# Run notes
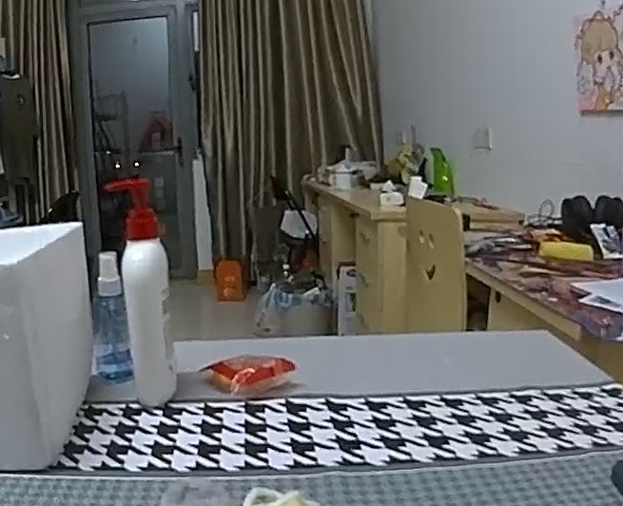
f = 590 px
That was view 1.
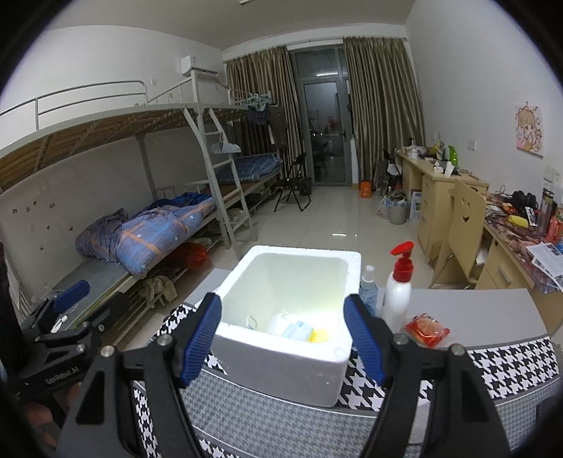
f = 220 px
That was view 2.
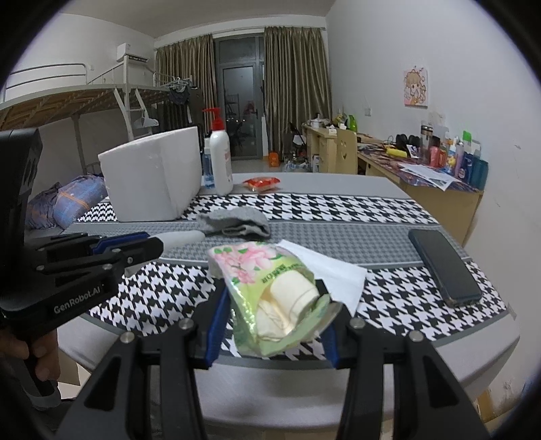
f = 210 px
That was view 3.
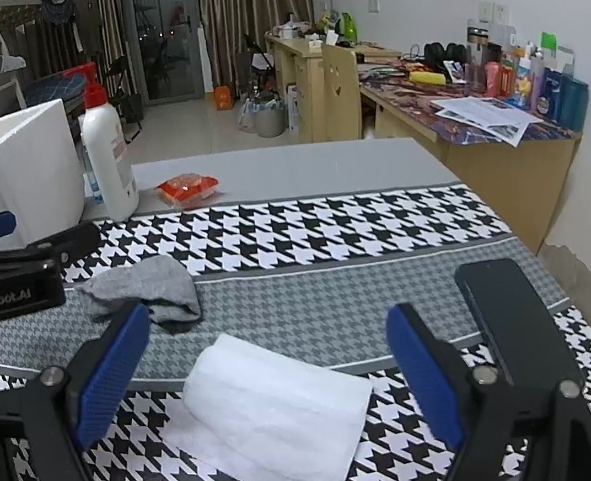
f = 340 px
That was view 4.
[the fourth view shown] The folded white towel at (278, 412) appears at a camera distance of 0.2 metres.
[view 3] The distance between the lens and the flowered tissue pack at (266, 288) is 0.1 metres.
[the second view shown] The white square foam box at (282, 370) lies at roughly 0.2 metres from the camera.
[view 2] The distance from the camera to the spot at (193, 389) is 0.3 metres.
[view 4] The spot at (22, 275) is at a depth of 0.1 metres.
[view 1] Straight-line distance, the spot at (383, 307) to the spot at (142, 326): 1.6 metres.
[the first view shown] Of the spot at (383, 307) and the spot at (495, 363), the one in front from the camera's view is the spot at (495, 363).
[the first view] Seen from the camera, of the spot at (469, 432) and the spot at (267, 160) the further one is the spot at (267, 160).
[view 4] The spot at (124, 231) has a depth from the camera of 0.4 metres.
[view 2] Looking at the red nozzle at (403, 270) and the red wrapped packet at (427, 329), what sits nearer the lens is the red nozzle.
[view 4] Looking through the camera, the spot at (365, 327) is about 0.3 metres away.
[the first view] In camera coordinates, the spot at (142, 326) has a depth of 0.5 metres.
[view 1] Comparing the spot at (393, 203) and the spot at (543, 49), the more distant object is the spot at (393, 203).
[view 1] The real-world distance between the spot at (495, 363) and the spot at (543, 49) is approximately 1.6 metres.
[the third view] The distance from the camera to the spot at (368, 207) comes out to 0.4 metres.
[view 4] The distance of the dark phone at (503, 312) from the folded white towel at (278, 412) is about 0.2 metres.
